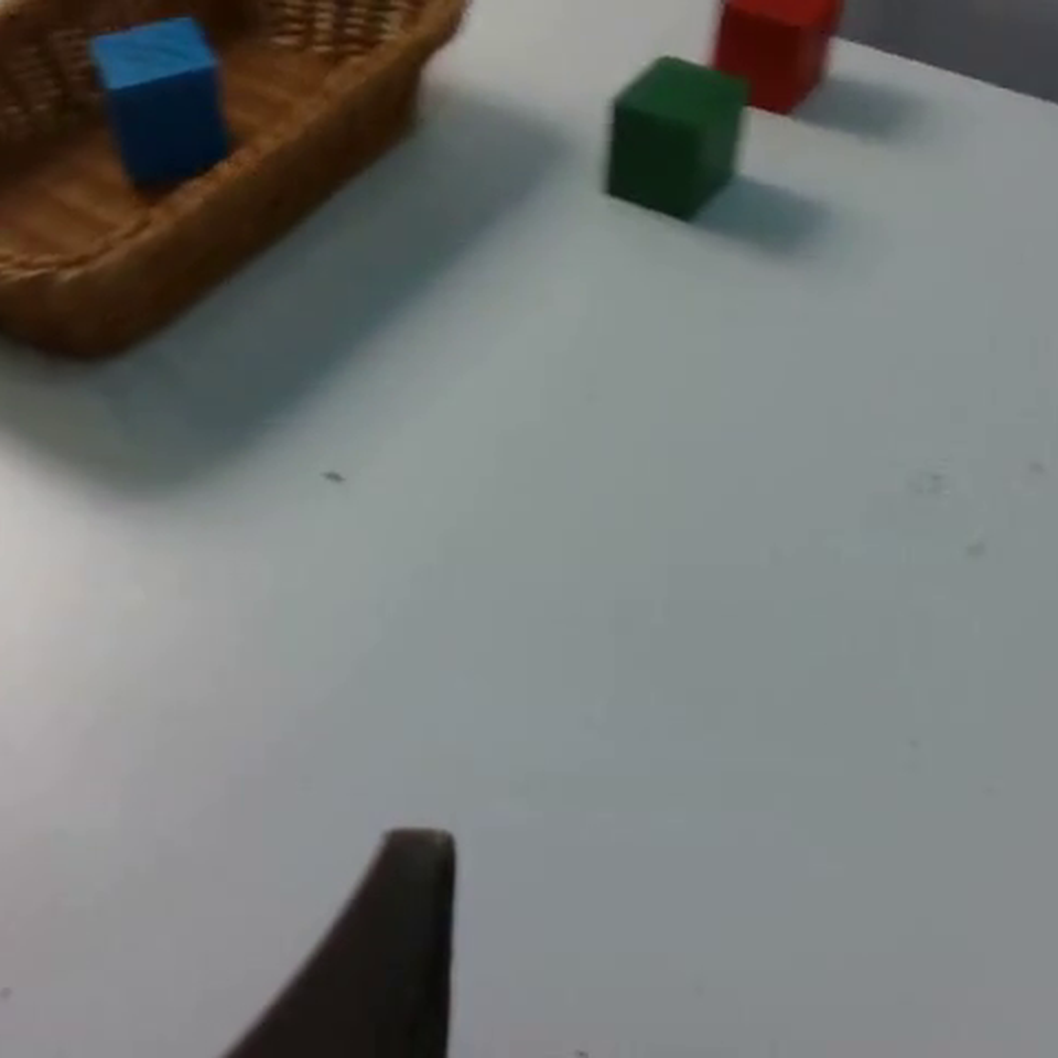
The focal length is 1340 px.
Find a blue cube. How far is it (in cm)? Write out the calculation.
Position in the image: (159, 71)
Endpoints: (111, 116), (219, 85)
Apparent span = sqrt((219 - 111)**2 + (116 - 85)**2) = 112 px
Physical span ~ 5.2 cm
Distance from the camera = focal length * physical span / apparent span = 1340 * 5.2 / 112 = 62.2 cm
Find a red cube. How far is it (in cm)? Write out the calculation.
Position in the image: (770, 42)
Endpoints: (715, 56), (827, 56)
Apparent span = 827 - 715 = 112 px
Physical span ~ 5.9 cm
Distance from the camera = focal length * physical span / apparent span = 1340 * 5.9 / 112 = 70.6 cm
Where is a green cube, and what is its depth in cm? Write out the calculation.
Position in the image: (677, 120)
Endpoints: (659, 211), (689, 62)
Apparent span = sqrt((689 - 659)**2 + (211 - 62)**2) = 152 px
Physical span ~ 7.1 cm
Distance from the camera = focal length * physical span / apparent span = 1340 * 7.1 / 152 = 62.6 cm
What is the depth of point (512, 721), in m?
0.460
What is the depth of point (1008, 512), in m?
0.523
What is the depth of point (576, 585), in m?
0.500
